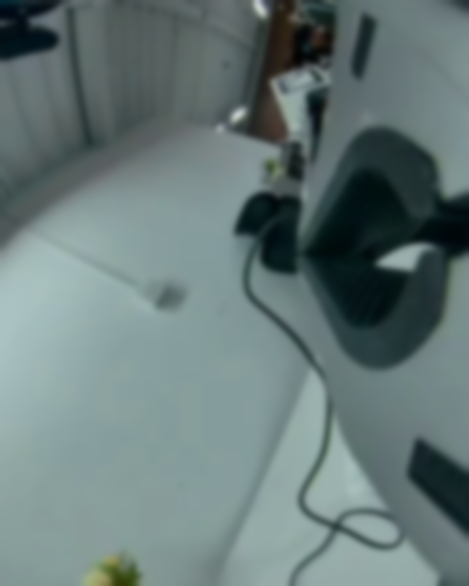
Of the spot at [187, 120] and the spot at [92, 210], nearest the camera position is the spot at [92, 210].
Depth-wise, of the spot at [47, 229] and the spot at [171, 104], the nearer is the spot at [47, 229].
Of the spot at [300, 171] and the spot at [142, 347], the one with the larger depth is the spot at [300, 171].
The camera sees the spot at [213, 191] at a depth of 1097mm.
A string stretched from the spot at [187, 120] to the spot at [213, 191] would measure 2433mm.
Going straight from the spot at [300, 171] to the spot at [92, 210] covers 1393mm.
